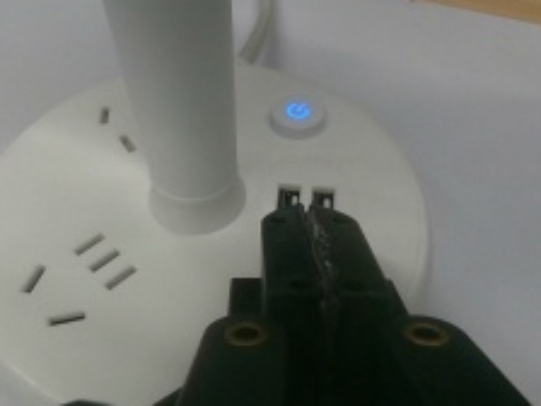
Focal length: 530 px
(1) How far does the spot at column 339, row 187 sit from the small round power button at column 298, row 114?
Solution: 2.6cm
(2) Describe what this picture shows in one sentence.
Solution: A black gripper is over a round white base that has power outlets, USB ports, a glowing blue power button and a thick white post rising from it.
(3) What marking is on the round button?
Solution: A power symbol
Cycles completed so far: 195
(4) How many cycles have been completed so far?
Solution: 195 cycles
